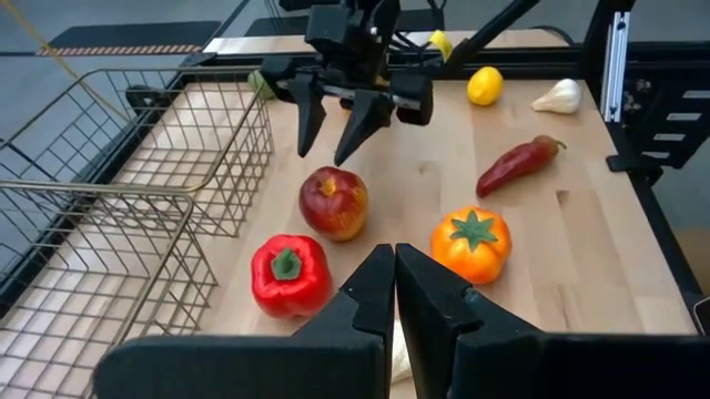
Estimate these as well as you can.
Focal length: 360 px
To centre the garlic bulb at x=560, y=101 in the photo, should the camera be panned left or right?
right
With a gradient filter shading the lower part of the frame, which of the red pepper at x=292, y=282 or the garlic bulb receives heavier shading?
the red pepper
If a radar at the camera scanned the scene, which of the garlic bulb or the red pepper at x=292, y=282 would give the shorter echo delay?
the red pepper
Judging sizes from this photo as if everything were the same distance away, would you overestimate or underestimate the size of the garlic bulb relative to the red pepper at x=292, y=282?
underestimate
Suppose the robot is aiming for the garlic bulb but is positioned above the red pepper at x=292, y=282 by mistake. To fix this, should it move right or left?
right
